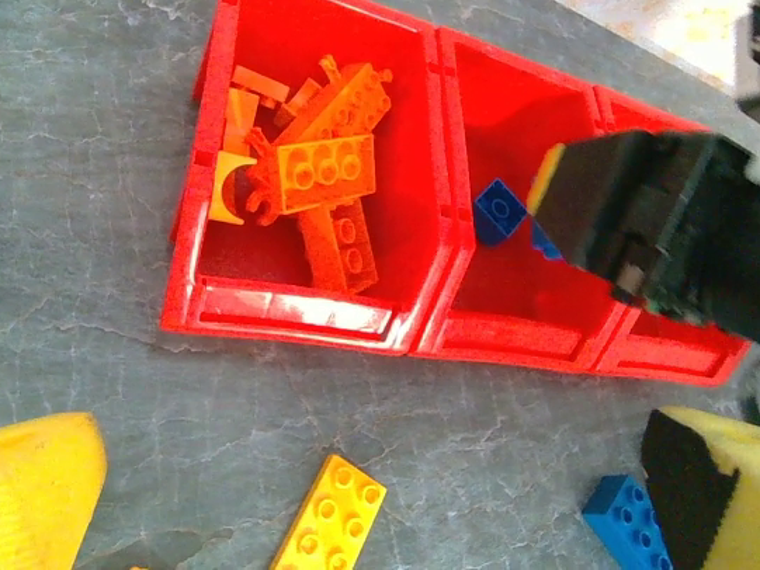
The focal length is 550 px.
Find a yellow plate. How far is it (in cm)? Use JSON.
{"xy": [329, 515], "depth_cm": 24.9}
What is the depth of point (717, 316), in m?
0.195
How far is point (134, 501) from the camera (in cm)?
22.8
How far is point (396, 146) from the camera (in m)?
0.309
